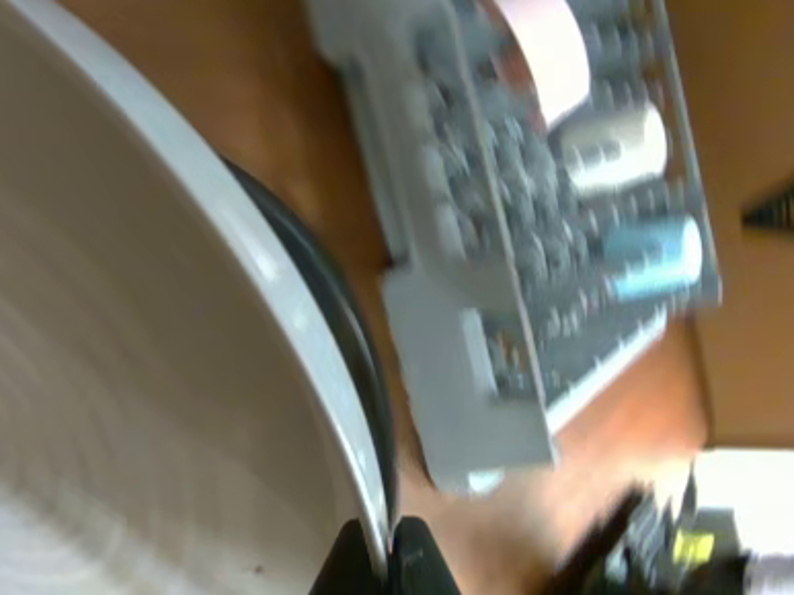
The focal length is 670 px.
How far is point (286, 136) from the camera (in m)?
0.42
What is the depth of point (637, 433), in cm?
79.3
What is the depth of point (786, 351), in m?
0.97
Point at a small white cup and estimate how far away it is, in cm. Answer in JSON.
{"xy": [616, 146], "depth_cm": 63.2}
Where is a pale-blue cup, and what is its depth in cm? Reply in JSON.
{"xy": [653, 255], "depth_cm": 68.9}
